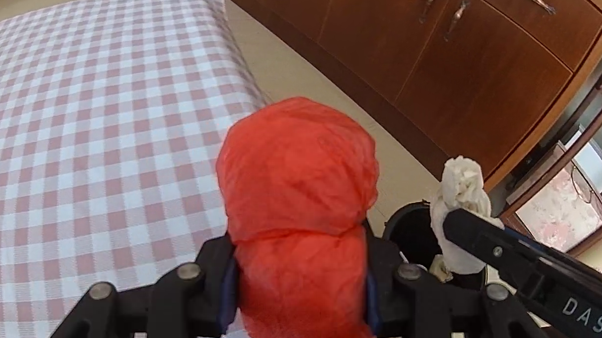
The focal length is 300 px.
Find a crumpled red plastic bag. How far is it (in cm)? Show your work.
Position in the image: (298, 195)
Edge pixels: (234, 254), (365, 234)
Size in the image = sqrt((365 - 234)**2 + (254 - 234)**2) = 133 px
Actual size ~ 4.1 cm
Distance from the camera = focal length * actual size / size in the image = 300 * 4.1 / 133 = 9.2 cm
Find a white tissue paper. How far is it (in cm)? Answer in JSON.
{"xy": [461, 195], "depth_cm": 13.5}
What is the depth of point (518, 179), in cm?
96.6
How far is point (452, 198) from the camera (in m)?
0.134
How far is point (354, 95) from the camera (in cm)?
107.8
